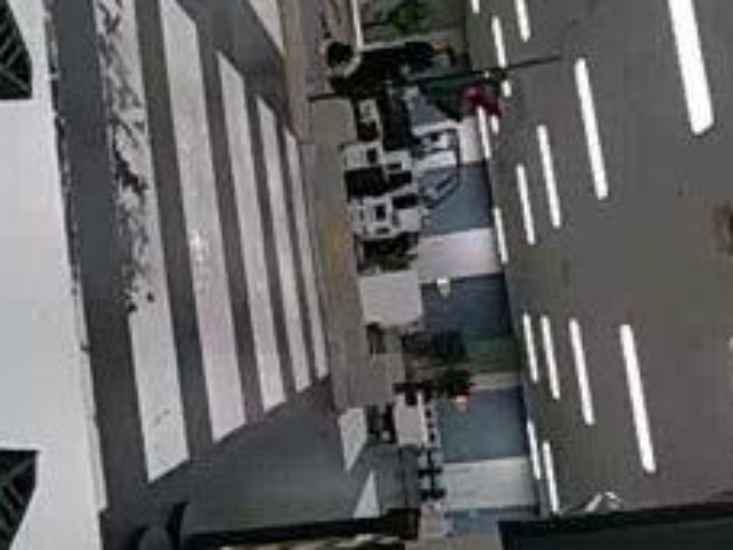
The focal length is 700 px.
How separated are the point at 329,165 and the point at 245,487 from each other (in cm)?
478.7

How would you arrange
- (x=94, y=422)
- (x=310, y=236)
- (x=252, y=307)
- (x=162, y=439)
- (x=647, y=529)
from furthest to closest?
(x=310, y=236), (x=252, y=307), (x=162, y=439), (x=94, y=422), (x=647, y=529)

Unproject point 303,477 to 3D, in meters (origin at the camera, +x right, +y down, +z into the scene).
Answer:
(-0.455, 1.429, 4.914)

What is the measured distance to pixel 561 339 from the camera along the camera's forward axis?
9.889 meters

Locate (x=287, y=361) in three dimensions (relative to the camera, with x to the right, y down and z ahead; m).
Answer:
(-0.578, 0.621, 4.980)

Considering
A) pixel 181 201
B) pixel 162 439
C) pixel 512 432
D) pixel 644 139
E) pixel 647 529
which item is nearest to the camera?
pixel 647 529

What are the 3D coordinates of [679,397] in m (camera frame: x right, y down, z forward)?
(2.249, 0.887, 5.347)

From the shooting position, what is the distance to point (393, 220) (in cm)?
973.9

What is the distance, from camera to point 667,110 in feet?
15.522

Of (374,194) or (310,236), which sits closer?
(310,236)

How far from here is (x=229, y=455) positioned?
3400 millimetres

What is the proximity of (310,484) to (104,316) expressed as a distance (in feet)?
10.351

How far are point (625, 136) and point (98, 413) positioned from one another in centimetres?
480.0

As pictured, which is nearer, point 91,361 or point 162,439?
point 91,361

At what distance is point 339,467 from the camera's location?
634.9 cm

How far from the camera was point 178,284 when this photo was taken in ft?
10.030

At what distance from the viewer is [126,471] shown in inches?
91.67

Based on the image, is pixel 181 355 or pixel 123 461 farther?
pixel 181 355

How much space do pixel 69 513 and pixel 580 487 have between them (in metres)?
10.024

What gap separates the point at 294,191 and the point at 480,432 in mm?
9848

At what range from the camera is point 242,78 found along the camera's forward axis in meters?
4.795

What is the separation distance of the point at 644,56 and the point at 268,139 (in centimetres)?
272.6

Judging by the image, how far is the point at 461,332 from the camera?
1443.5 centimetres
